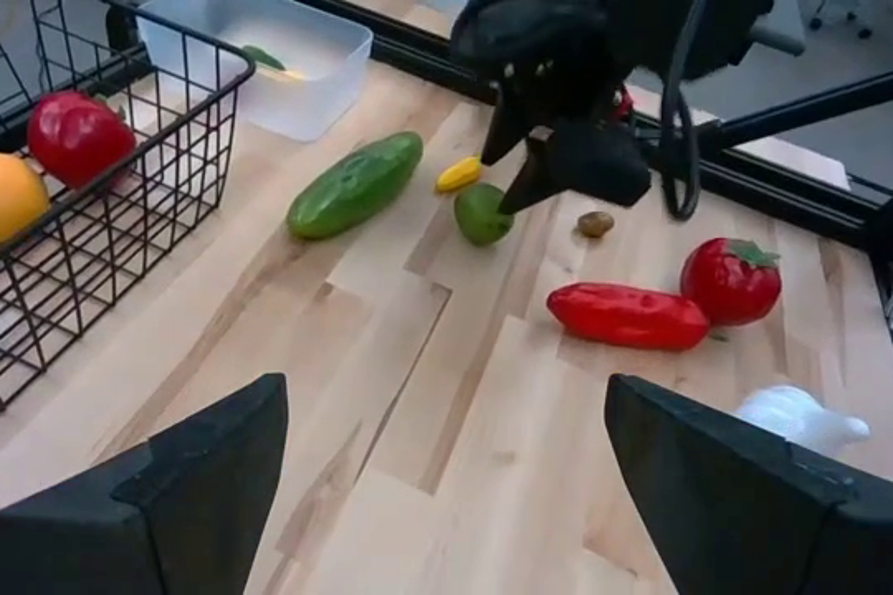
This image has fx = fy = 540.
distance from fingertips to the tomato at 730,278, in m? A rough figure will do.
0.37

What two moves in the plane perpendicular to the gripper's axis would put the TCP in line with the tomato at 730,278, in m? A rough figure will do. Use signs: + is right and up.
(+0.23, -0.06)

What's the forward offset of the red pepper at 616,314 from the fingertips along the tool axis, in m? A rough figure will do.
0.27

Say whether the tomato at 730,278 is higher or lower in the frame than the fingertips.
higher

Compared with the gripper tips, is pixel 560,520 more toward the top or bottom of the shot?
bottom

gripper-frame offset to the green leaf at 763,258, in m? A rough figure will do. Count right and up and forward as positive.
(+0.26, -0.05, +0.29)

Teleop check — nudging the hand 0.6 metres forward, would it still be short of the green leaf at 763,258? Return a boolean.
false

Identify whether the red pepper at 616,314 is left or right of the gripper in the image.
right

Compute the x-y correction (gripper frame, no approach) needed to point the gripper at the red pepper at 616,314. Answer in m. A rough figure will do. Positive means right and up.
(+0.15, -0.09)

